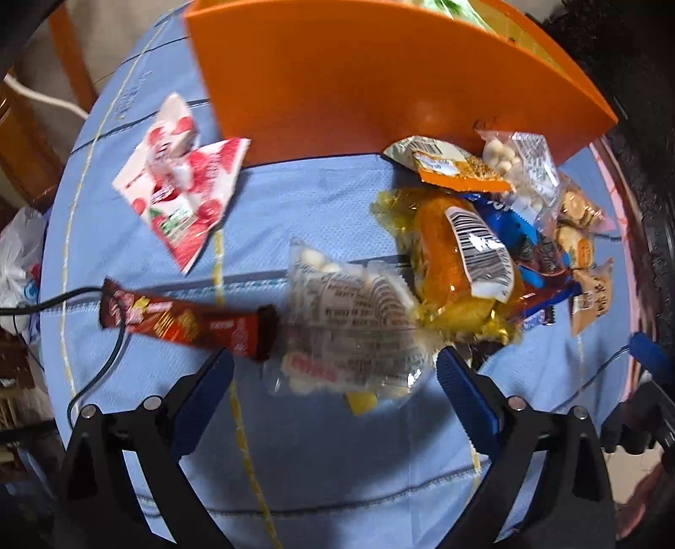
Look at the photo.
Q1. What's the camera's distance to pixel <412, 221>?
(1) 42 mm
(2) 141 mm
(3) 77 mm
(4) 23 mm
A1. (2)

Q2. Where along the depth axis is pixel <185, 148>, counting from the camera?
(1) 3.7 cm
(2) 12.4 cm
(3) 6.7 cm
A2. (2)

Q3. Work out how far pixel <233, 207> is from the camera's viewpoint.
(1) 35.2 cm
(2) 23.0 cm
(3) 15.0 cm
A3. (3)

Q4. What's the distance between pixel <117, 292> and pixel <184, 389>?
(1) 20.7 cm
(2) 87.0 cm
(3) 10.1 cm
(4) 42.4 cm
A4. (3)

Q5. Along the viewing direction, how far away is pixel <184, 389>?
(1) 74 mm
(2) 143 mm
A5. (1)

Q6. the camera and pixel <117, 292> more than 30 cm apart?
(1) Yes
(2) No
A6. (2)

